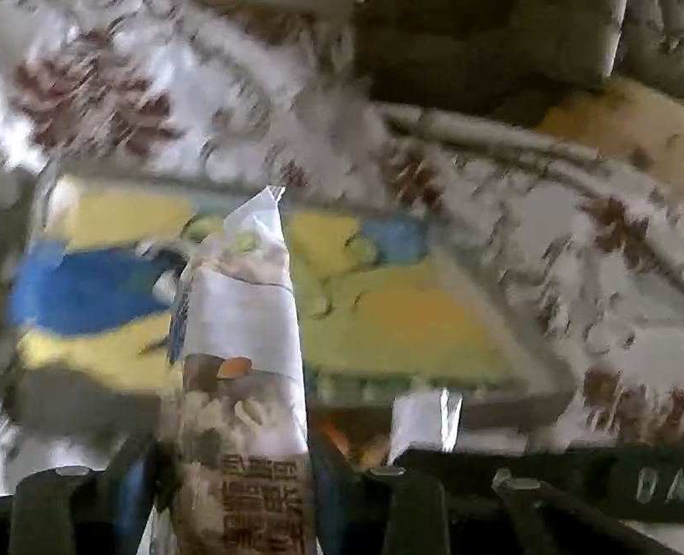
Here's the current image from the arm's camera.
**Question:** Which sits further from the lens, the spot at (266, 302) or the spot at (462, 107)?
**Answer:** the spot at (462, 107)

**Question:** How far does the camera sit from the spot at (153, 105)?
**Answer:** 54.7 cm

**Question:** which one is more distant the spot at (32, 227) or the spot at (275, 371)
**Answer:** the spot at (32, 227)

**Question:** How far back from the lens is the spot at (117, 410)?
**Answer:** 27.3 cm

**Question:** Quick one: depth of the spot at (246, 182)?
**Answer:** 56.2 cm

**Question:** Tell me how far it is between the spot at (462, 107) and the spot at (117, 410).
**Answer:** 67.2 cm

